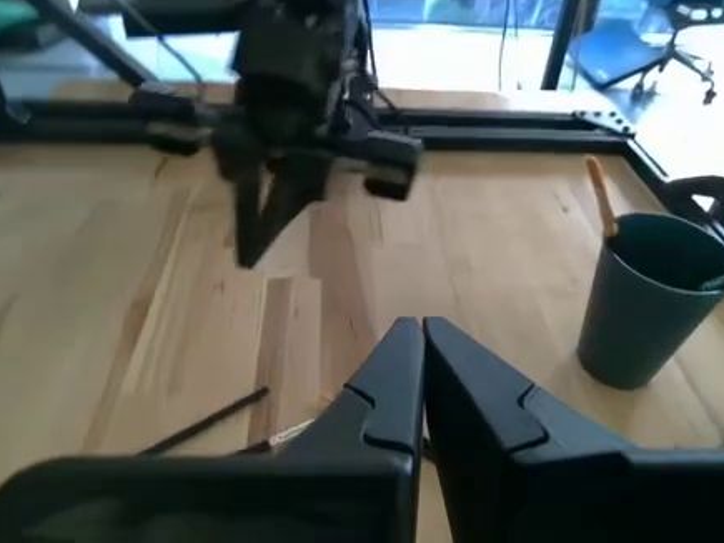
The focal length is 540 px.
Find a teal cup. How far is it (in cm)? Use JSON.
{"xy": [651, 303], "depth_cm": 31.9}
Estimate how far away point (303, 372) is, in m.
0.38
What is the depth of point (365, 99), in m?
0.63
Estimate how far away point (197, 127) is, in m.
0.34
